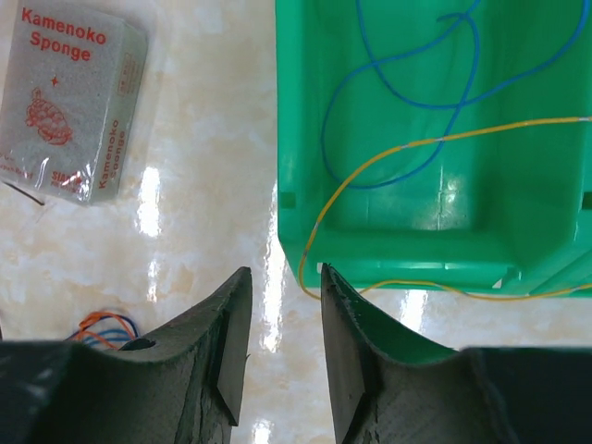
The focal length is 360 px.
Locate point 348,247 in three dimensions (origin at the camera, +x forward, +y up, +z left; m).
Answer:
(0.197, -0.012, -0.028)

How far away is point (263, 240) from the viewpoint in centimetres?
23.4

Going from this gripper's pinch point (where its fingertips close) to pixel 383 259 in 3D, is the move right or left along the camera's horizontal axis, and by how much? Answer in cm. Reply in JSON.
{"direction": "right", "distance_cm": 4.8}

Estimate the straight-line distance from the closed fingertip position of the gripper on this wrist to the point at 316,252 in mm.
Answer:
43

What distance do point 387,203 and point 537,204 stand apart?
7.9 cm

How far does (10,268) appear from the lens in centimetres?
26.8

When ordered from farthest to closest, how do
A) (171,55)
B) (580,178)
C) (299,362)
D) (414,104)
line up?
(299,362) → (171,55) → (414,104) → (580,178)

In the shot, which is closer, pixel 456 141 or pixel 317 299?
pixel 456 141

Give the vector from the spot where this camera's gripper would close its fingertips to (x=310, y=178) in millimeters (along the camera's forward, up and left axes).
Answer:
(18, 41, -10)

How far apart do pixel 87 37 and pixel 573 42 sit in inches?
9.24

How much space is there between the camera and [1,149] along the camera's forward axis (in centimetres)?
22.1

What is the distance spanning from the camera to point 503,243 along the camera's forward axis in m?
0.18

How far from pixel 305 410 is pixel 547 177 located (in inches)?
8.03

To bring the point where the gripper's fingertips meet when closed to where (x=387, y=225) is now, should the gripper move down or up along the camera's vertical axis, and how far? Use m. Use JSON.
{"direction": "up", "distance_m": 0.020}

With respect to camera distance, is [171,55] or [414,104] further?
[171,55]

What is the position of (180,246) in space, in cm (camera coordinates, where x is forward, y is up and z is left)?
(24.4, -1.4, 7.7)

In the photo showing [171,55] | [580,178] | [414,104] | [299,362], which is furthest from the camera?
[299,362]

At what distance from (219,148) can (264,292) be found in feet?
0.32

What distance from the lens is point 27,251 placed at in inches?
10.37

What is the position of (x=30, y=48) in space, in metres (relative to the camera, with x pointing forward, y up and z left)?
(0.208, 0.103, 0.154)

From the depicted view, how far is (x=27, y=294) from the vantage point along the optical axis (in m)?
0.27

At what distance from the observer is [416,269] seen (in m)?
0.18

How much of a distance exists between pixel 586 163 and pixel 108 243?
0.27 metres

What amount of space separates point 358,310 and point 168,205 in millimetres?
178

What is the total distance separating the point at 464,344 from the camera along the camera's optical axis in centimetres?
22.5

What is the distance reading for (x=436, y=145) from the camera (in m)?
0.21

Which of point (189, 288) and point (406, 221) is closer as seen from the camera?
point (406, 221)
